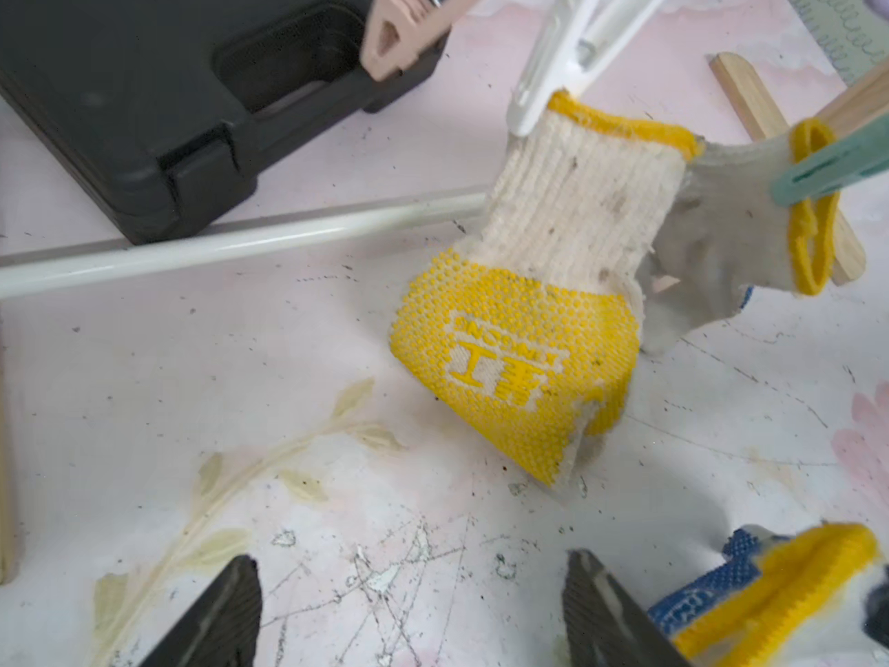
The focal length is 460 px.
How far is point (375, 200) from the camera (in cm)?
29.3
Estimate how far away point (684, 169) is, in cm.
17.9
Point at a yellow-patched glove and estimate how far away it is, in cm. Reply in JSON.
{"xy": [515, 331], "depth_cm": 20.3}
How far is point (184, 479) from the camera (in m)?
0.213
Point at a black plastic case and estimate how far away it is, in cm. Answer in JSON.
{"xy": [166, 38], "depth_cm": 21.4}
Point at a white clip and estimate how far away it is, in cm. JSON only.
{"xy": [575, 52], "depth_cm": 15.3}
